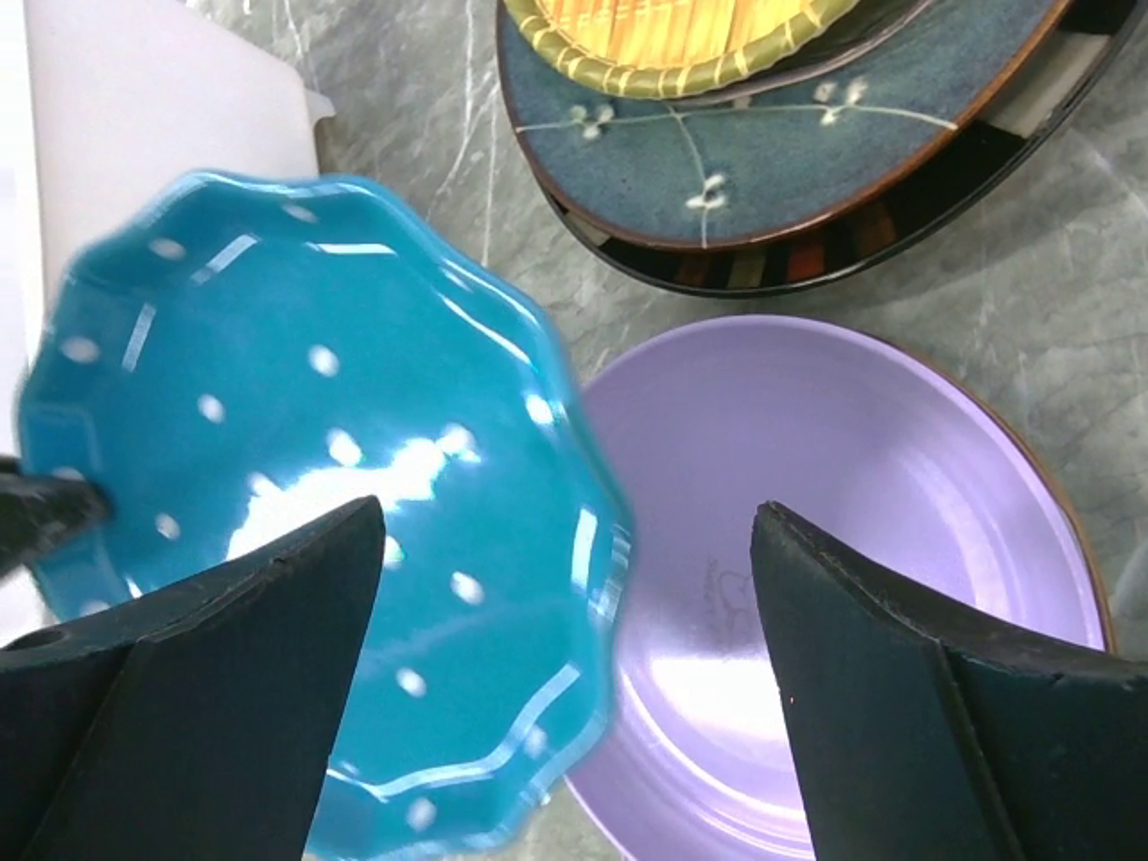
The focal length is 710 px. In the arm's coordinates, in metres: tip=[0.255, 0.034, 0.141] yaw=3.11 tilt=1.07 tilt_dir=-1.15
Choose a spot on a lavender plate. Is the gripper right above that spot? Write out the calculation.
Lavender plate: pixel (730, 413)
Where the gripper would land: (611, 510)
Error right in the image ≈ -0.022 m (measured parallel to the ground, though from here the point appears right of the landing spot)
Error up in the image ≈ 0.027 m
Image right, in the arm's axes = (cos(yaw), sin(yaw)) = (cos(3.11), sin(3.11)) = (-1.000, 0.032)
Image up, in the arm's axes = (-sin(yaw), cos(yaw)) = (-0.032, -1.000)
Move = error right × image right + error up × image up = -0.022 × (-1.000, 0.032) + 0.027 × (-0.032, -1.000) = (0.021, -0.028) m
Goal = tip + move = (0.255, 0.034) + (0.021, -0.028) = (0.276, 0.006) m
Distance to move = √(0.021² + (-0.028)²) = 0.035 m
Lined up (within 0.02 m)? 0.035 ≥ 0.02, so no
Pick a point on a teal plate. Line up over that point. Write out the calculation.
Teal plate: pixel (273, 354)
Where the gripper would land: (611, 510)
Error right in the image ≈ -0.096 m
Error up in the image ≈ 0.041 m
Image right, in the arm's axes = (cos(yaw), sin(yaw)) = (cos(3.11), sin(3.11)) = (-1.000, 0.032)
Image up, in the arm's axes = (-sin(yaw), cos(yaw)) = (-0.032, -1.000)
Move = error right × image right + error up × image up = -0.096 × (-1.000, 0.032) + 0.041 × (-0.032, -1.000) = (0.095, -0.044) m
Goal = tip + move = (0.255, 0.034) + (0.095, -0.044) = (0.350, -0.010) m
Distance to move = √(0.095² + (-0.044)²) = 0.105 m
Lined up to begin with (within 0.02 m)? 0.105 ≥ 0.02, so no
